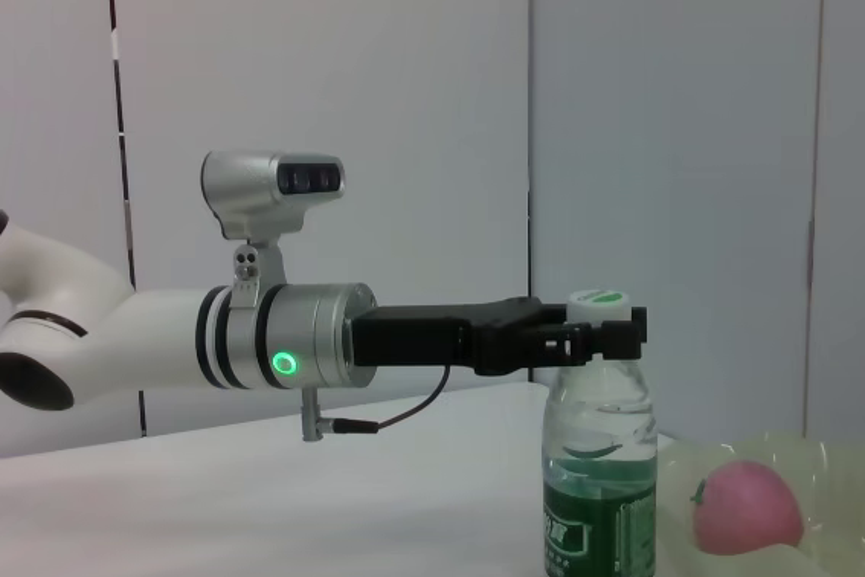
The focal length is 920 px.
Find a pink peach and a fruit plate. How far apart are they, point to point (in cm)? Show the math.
Pink peach: at (749, 509), depth: about 55.2 cm
Fruit plate: at (853, 559), depth: about 58.3 cm
Gap across the image: about 8.3 cm
Depth gap = 58.3 - 55.2 = 3.1 cm
Distance = sqrt(gap across the image^2 + depth gap^2) = sqrt(8.3^2 + 3.1^2) = 8.9 cm
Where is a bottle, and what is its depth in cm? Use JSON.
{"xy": [598, 525], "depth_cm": 46.9}
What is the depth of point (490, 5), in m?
0.956
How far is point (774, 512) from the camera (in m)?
0.551
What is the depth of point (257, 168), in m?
0.500
